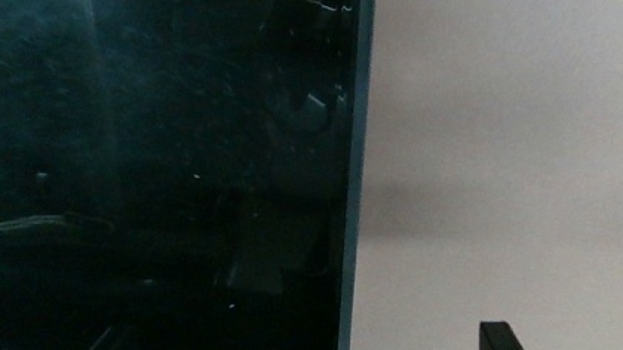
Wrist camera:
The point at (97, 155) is 1.5 centimeters above the table.
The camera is 25.7 centimeters above the table.
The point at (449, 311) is 0.0 centimeters above the table.
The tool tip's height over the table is 11.9 centimeters.
